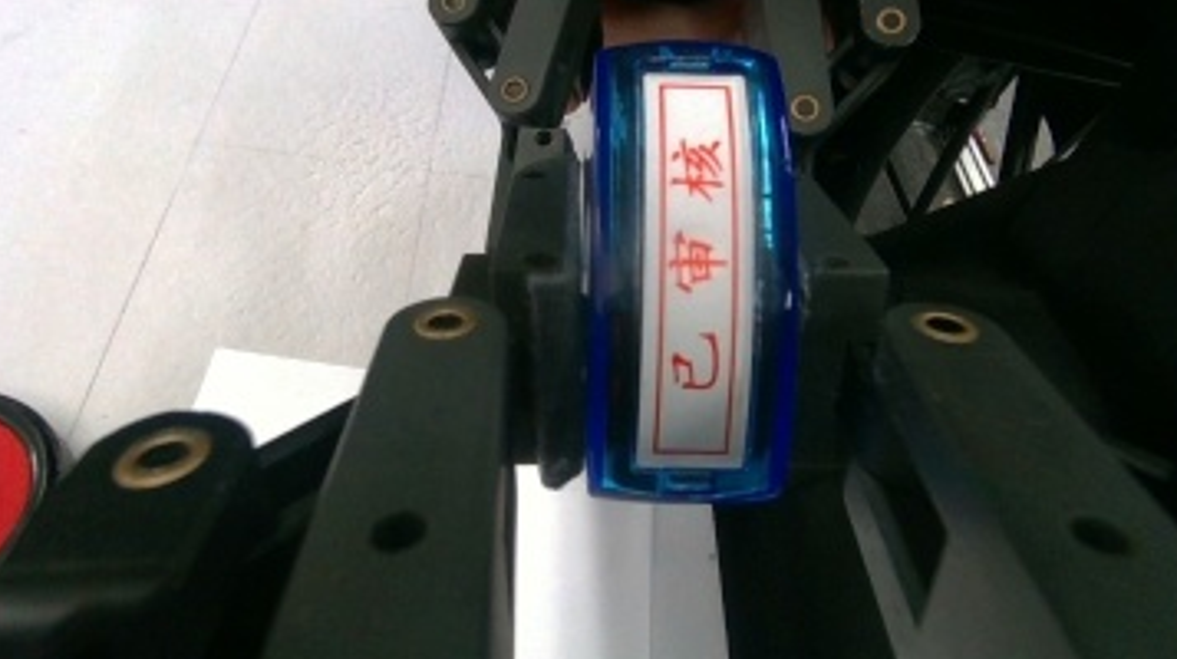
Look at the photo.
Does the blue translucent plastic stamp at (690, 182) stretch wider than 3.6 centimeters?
no

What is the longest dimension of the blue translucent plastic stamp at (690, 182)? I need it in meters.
roughly 0.058 meters

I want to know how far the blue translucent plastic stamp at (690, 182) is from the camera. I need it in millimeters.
roughly 87 millimeters

